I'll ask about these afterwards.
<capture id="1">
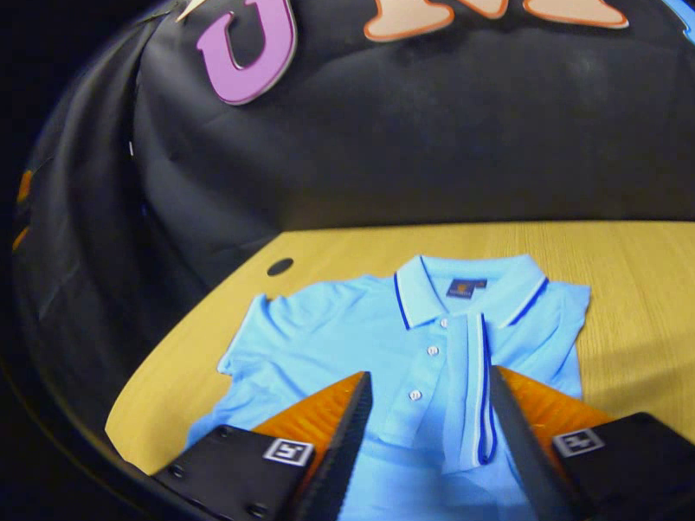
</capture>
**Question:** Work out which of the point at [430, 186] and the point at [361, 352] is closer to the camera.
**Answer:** the point at [361, 352]

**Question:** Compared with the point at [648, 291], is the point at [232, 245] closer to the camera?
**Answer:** no

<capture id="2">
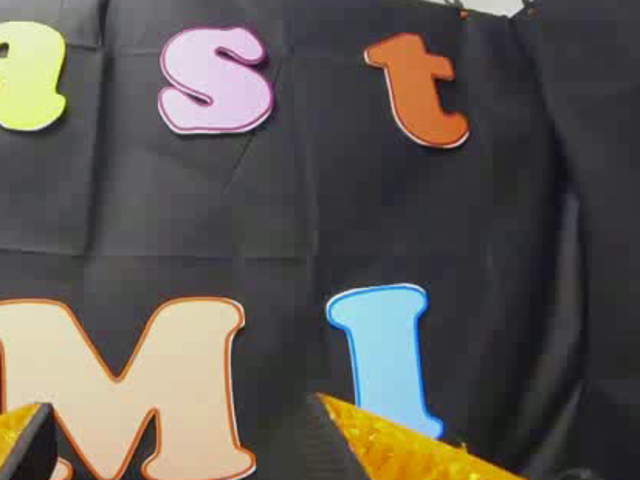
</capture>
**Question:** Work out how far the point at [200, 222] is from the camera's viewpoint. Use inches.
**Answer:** 26.7 inches

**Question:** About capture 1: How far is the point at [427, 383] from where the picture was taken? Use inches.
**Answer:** 7.3 inches

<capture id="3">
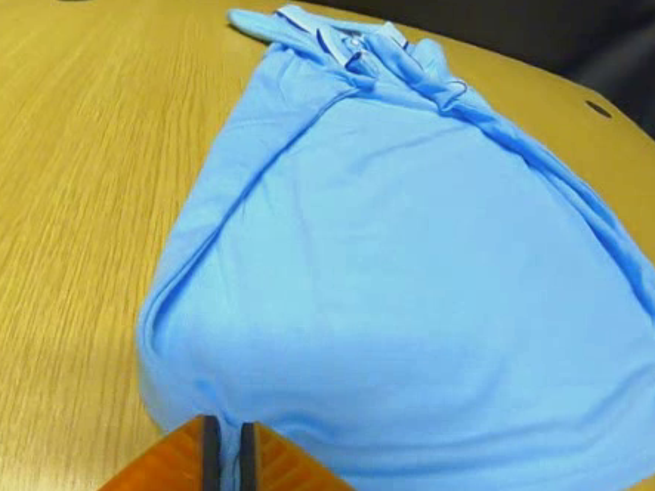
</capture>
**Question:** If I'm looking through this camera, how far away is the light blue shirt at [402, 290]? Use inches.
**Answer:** 8.7 inches

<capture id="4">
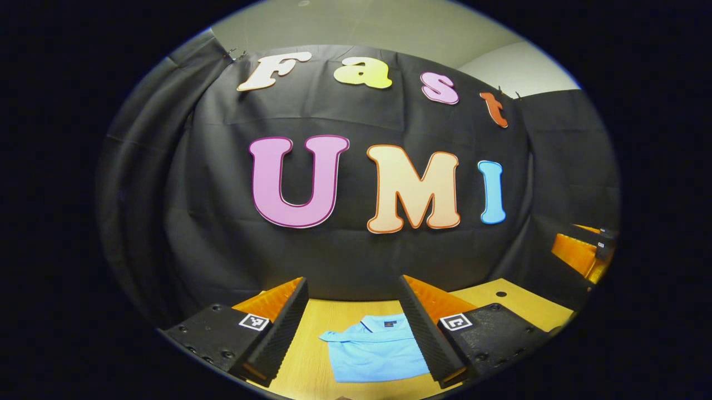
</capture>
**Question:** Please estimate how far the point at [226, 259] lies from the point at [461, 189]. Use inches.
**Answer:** 33.8 inches

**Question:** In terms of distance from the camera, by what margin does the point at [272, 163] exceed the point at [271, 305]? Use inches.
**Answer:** 15.4 inches

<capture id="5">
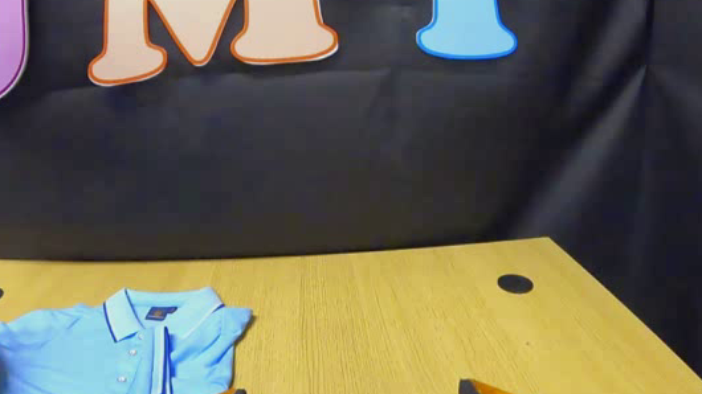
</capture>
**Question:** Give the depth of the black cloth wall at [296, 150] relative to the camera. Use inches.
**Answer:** 23.7 inches

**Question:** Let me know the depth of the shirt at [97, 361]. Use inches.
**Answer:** 15.5 inches

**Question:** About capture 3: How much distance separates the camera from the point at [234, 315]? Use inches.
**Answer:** 7.2 inches

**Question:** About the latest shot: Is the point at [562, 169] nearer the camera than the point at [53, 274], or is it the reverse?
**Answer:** the point at [53, 274]

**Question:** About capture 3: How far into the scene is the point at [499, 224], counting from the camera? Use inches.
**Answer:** 11.3 inches

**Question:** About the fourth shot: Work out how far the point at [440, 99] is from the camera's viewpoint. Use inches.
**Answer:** 22.5 inches

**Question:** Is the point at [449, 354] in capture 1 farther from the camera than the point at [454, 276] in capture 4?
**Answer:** no

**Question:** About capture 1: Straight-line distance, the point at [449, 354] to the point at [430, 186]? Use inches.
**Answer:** 10.8 inches

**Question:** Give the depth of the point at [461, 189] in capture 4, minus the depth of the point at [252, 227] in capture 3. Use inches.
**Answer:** 11.4 inches

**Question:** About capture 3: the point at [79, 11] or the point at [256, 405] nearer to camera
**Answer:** the point at [256, 405]

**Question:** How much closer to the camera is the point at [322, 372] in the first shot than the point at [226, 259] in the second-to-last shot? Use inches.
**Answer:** 9.5 inches

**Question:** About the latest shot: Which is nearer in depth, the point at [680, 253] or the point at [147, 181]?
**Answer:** the point at [147, 181]

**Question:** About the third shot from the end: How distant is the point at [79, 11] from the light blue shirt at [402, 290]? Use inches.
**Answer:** 18.0 inches

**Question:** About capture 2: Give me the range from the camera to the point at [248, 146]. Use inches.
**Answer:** 29.7 inches

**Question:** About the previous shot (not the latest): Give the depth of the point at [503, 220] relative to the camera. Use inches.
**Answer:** 20.8 inches

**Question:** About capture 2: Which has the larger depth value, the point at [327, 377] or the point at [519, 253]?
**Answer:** the point at [519, 253]

